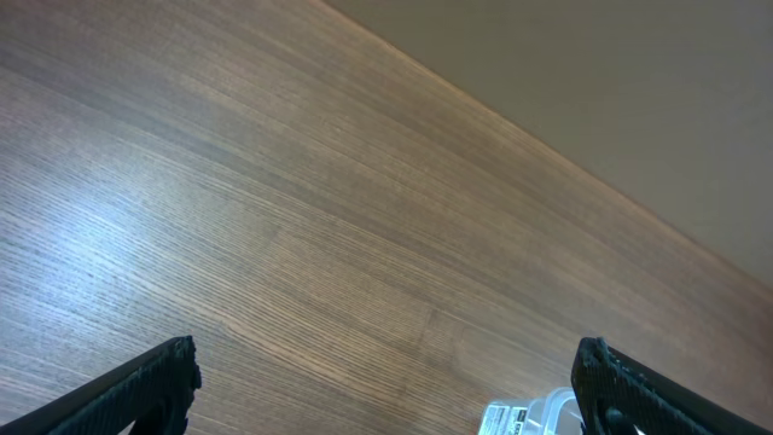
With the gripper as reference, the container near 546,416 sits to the right.
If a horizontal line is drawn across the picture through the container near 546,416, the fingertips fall above it.
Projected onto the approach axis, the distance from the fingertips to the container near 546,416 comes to 0.117 m.
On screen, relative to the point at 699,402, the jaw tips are higher.
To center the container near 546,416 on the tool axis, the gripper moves 0.114 m right and 0.177 m down.
